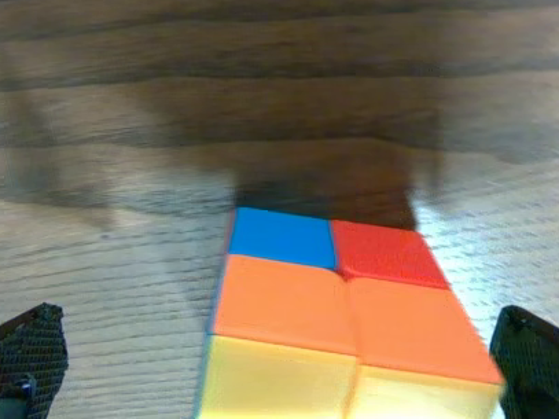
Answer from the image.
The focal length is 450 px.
Straight-line range from the fingertips to the cube @ <269, 379>: 0.9 in.
